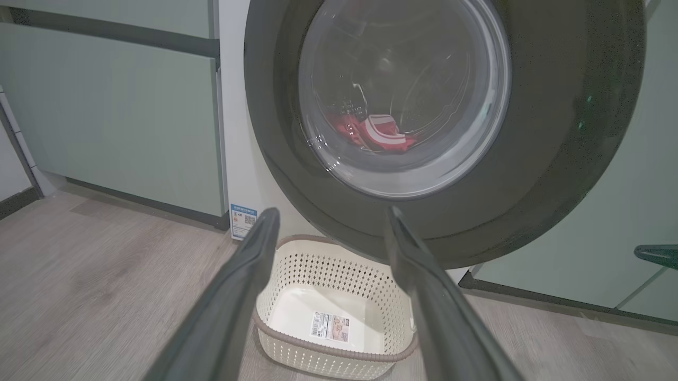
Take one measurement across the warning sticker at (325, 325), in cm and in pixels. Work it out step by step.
Real size ≈ 8.7 cm
Edges: (312, 323), (349, 330)
Size in pixels = √((349 - 312)² + (330 - 323)²) = 38 px
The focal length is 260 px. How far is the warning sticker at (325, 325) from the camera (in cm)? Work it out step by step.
Depth = focal length × real size / size in pixels = 260 × 8.7 / 38 = 59.5 cm
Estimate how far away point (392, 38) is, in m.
0.450
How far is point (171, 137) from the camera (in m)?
0.593
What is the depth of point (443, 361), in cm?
5.6
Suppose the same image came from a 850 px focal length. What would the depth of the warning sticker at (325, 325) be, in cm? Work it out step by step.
Depth = focal length × real size / size in pixels = 850 × 8.7 / 38 = 194.6 cm
